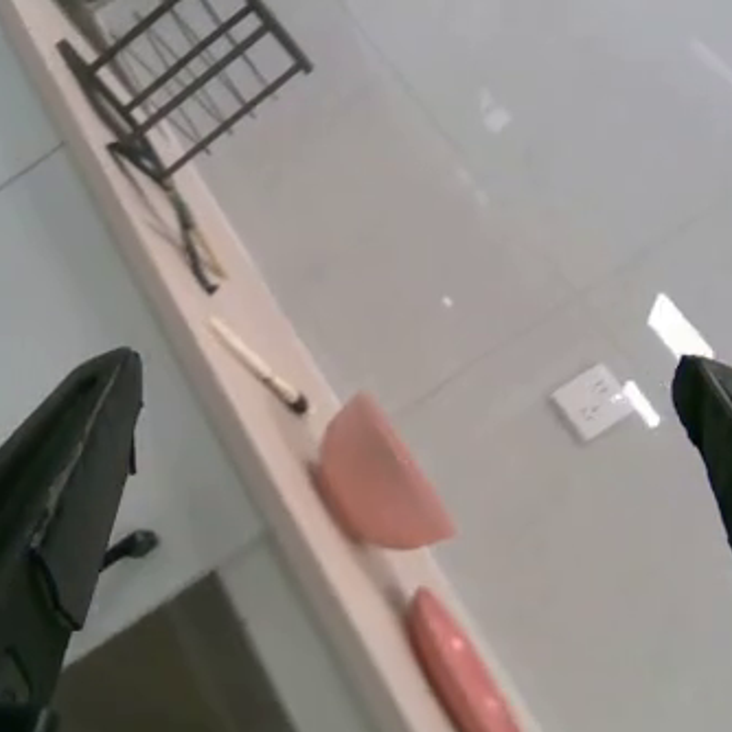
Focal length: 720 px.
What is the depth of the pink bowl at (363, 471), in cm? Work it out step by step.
Physical size ≈ 12.1 cm
Opposite edges: (331, 422), (413, 547)
Size in the image = √((413 - 331)² + (547 - 422)²) = 149 px
Distance = focal length × physical size / size in the image = 720 × 12.1 / 149 = 58.5 cm
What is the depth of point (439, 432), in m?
1.090
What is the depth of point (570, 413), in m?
1.049
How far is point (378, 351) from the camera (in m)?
1.151
